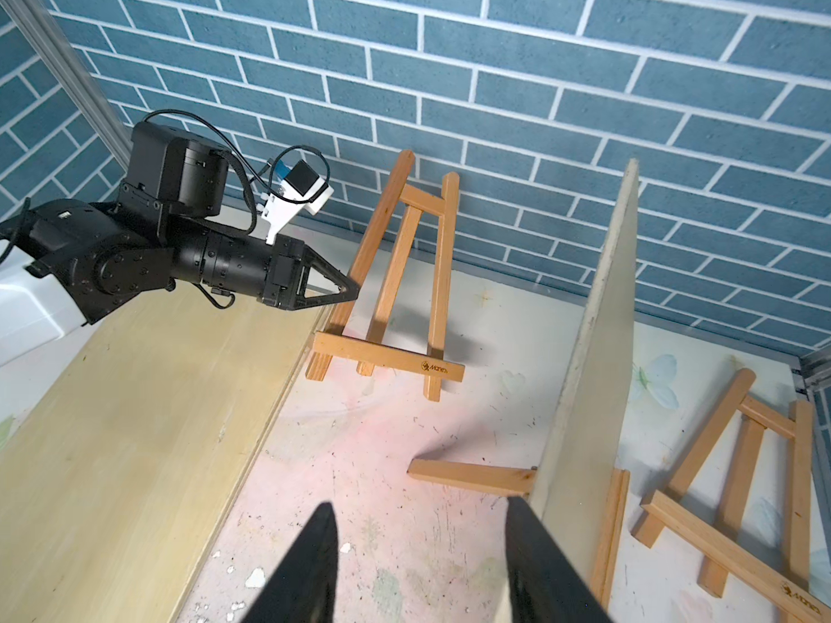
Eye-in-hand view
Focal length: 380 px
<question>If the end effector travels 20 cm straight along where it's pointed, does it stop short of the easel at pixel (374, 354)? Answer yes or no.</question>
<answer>Yes.</answer>
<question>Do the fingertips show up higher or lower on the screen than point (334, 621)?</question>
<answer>Higher.</answer>
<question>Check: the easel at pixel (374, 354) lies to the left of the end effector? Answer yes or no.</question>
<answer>Yes.</answer>
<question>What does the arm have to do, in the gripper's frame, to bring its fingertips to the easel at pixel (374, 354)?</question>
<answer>Left 4.2 cm, down 14.4 cm and forward 27.4 cm.</answer>
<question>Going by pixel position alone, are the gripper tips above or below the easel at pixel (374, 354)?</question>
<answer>Below.</answer>
